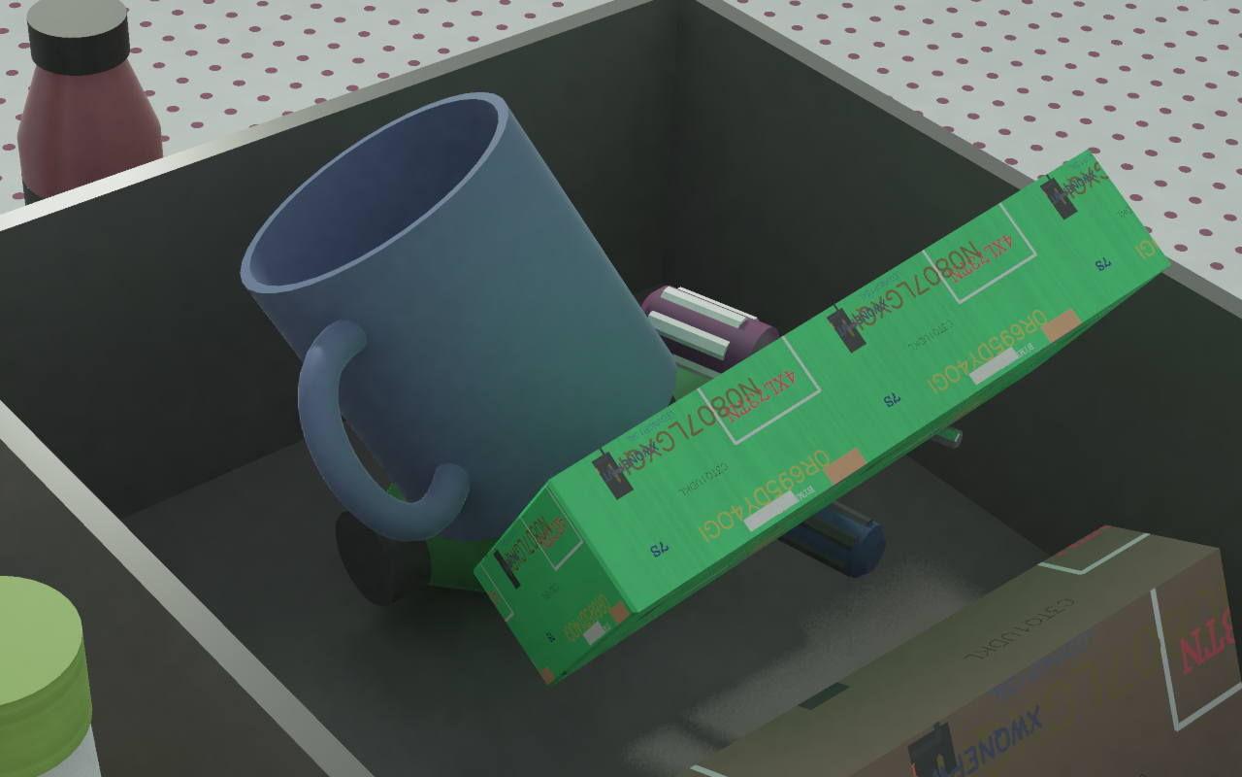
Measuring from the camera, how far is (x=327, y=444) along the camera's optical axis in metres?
0.583

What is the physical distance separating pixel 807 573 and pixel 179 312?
207mm

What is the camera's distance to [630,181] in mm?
821

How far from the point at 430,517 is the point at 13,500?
104 millimetres

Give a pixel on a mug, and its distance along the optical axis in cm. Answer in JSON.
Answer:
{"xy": [452, 322], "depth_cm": 60.1}

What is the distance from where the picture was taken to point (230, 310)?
2.391 ft

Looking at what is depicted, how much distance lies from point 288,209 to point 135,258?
64mm

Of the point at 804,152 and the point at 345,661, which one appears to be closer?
the point at 345,661

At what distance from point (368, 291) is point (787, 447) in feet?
0.387

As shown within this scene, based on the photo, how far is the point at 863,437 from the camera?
55.3cm

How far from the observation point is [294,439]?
30.51 inches

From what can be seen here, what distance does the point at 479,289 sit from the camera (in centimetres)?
60.0

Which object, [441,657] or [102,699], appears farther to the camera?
[441,657]

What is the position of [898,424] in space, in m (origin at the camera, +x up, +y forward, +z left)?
(-0.009, 0.557, -0.065)

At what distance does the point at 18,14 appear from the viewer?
2739mm

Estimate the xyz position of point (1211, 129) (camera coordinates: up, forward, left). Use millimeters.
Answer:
(287, 2640, -655)

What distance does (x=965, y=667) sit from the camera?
22.58 inches
